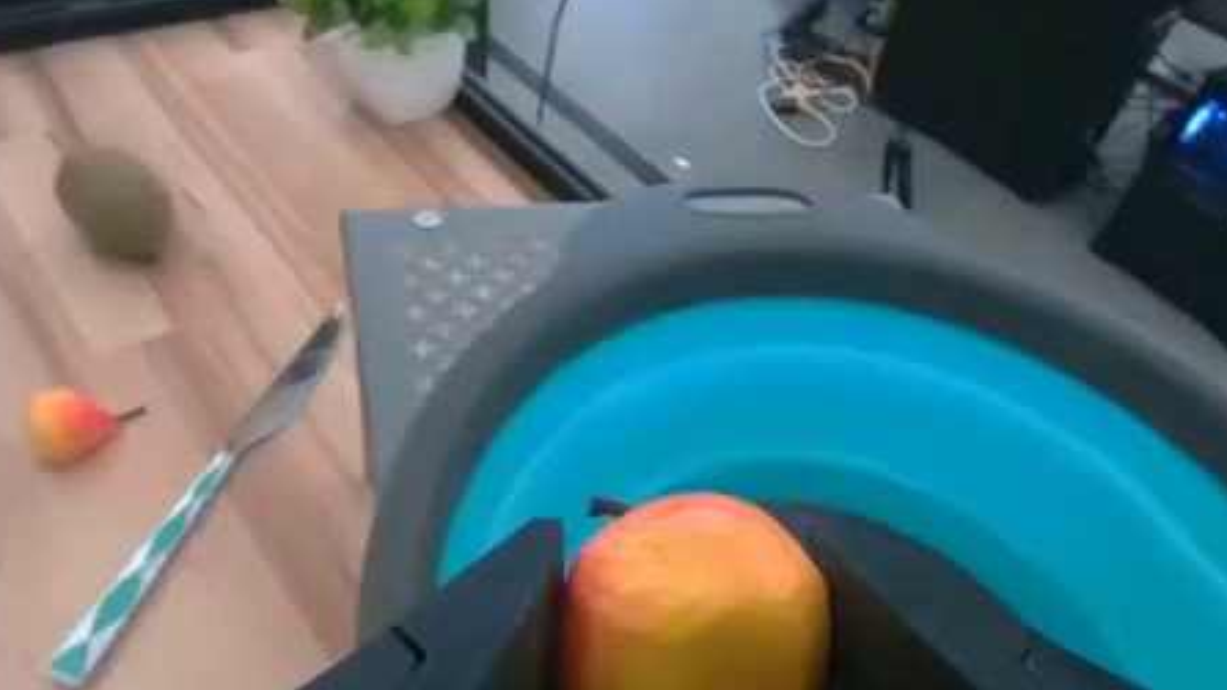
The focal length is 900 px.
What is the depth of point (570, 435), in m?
0.193
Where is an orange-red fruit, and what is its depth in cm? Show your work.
Pixel: (70, 424)
Endpoints: (49, 462), (83, 396)
Size in pixels = √((83 - 49)² + (462 - 396)²) = 74 px
Physical size ≈ 3.3 cm
Distance from the camera = focal length × physical size / size in pixels = 900 × 3.3 / 74 = 40.1 cm
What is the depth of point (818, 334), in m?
0.221
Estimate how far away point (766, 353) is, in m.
0.220
